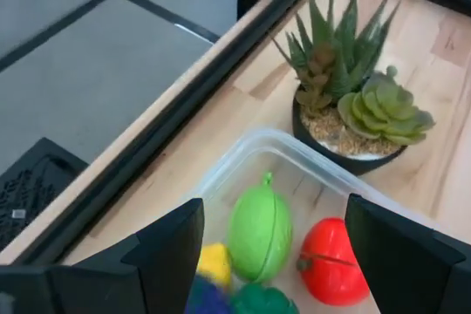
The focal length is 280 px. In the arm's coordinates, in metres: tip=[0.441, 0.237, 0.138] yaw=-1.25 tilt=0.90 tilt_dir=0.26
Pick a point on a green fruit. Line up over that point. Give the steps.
Green fruit: at (260, 231)
Going straight down, the gripper lands at: (253, 261)
Offset right in the picture ≈ 0.005 m
Offset up in the picture ≈ 0.018 m
Picture right, in the arm's axes = (cos(yaw), sin(yaw)) = (cos(-1.25), sin(-1.25)) = (0.315, -0.949)
Picture up, in the arm's axes = (-sin(yaw), cos(yaw)) = (0.949, 0.315)
Move = offset right × picture right + offset up × picture up = 0.005 × (0.315, -0.949) + 0.018 × (0.949, 0.315) = (0.019, 0.001) m
Goal = tip + move = (0.441, 0.237) + (0.019, 0.001) = (0.460, 0.238) m
Distance to move = √(0.019² + 0.001²) = 0.019 m
Lined up already (within 0.02 m)? 0.019 < 0.02, so yes
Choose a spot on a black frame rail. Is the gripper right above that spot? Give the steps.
Black frame rail: at (139, 148)
Going straight down, the gripper lands at: (253, 261)
Offset right in the picture ≈ -0.098 m
Offset up in the picture ≈ 0.099 m
Picture right, in the arm's axes = (cos(yaw), sin(yaw)) = (cos(-1.25), sin(-1.25)) = (0.315, -0.949)
Picture up, in the arm's axes = (-sin(yaw), cos(yaw)) = (0.949, 0.315)
Move = offset right × picture right + offset up × picture up = -0.098 × (0.315, -0.949) + 0.099 × (0.949, 0.315) = (0.063, 0.124) m
Goal = tip + move = (0.441, 0.237) + (0.063, 0.124) = (0.504, 0.361) m
Distance to move = √(0.063² + 0.124²) = 0.139 m
Lined up (within 0.02 m)? 0.139 ≥ 0.02, so no
